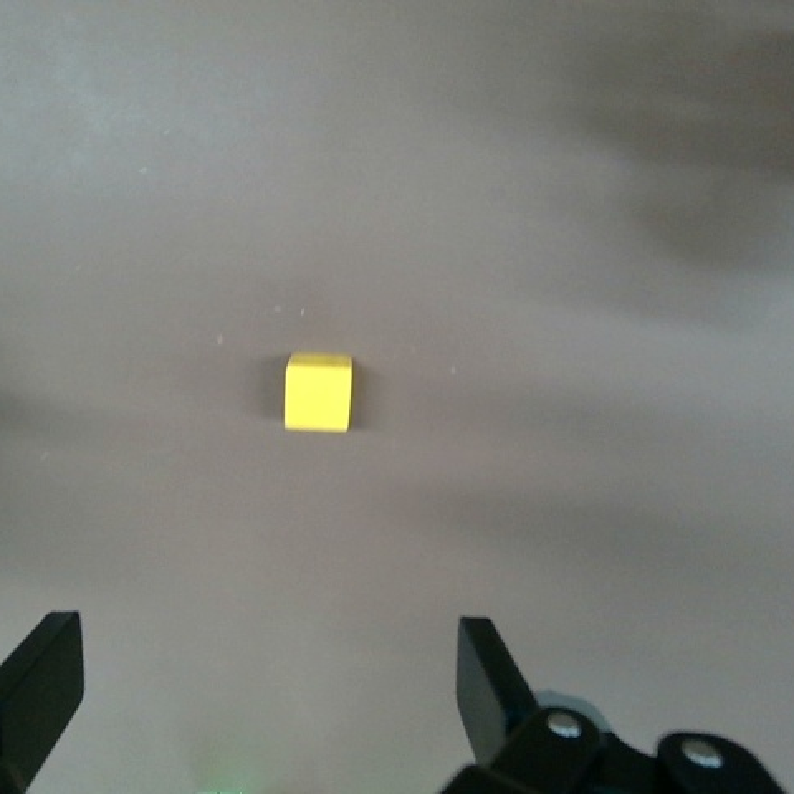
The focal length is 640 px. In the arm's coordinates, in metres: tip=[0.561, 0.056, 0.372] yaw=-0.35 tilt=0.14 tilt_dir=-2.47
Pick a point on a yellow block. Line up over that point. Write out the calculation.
Yellow block: pixel (316, 376)
Where the gripper would land: (330, 379)
Error right in the picture ≈ -0.010 m
Error up in the picture ≈ 0.003 m
Picture right, in the arm's axes = (cos(yaw), sin(yaw)) = (cos(-0.35), sin(-0.35)) = (0.939, -0.343)
Picture up, in the arm's axes = (-sin(yaw), cos(yaw)) = (0.343, 0.939)
Move = error right × picture right + error up × picture up = -0.010 × (0.939, -0.343) + 0.003 × (0.343, 0.939) = (-0.008, 0.006) m
Goal = tip + move = (0.561, 0.056) + (-0.008, 0.006) = (0.553, 0.062) m
Distance to move = √((-0.008)² + 0.006²) = 0.010 m
Lined up before moving (within 0.02 m)? 0.010 < 0.02, so yes
